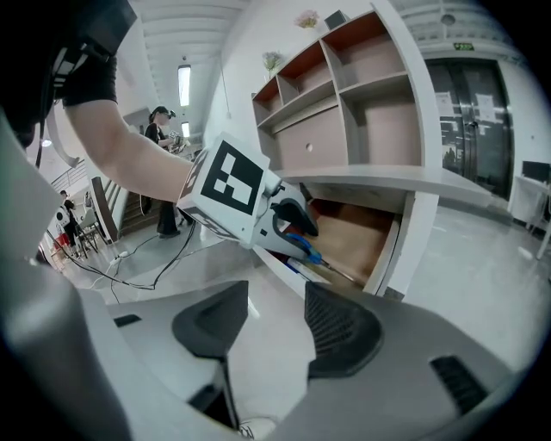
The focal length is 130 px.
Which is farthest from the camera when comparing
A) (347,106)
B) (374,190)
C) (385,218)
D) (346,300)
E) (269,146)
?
(269,146)

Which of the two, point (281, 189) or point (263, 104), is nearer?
point (281, 189)

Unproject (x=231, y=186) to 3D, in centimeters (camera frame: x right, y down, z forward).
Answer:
(-3.4, -2.5, 9.8)

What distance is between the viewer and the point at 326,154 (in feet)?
1.96

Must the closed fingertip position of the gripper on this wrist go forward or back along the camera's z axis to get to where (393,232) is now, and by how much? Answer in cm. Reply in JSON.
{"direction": "forward", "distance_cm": 3.8}

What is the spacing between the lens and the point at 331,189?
23.5 cm

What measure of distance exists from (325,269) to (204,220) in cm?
20.5

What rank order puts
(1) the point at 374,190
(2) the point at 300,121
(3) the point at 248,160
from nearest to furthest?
(3) the point at 248,160 < (1) the point at 374,190 < (2) the point at 300,121

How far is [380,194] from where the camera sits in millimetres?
165

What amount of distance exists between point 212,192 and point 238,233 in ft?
0.12

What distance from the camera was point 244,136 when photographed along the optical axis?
1.36 m

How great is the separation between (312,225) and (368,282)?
0.403 feet

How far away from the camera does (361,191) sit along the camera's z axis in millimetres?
188

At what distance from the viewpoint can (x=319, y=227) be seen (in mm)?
289

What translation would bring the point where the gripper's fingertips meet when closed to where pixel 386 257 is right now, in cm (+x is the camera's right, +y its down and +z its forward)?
(14.6, -0.4, 2.3)

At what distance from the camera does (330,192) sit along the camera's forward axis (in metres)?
0.24

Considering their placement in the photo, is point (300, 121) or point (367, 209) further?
point (300, 121)

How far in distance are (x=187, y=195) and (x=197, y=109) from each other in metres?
4.08

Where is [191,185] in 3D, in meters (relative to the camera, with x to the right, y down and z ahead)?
(-0.062, -0.024, 0.086)

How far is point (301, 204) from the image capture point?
20.2 centimetres

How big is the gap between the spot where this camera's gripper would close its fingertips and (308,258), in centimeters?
11.3

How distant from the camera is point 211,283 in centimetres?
86.4

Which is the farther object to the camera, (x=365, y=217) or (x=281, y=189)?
(x=365, y=217)

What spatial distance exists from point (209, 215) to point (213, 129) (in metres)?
3.14

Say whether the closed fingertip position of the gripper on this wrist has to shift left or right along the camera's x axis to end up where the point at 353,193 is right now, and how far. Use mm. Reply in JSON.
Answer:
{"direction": "right", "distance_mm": 144}

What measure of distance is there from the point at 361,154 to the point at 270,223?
0.53m

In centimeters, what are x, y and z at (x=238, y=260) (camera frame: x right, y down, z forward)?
(-29.4, 35.0, 101.7)
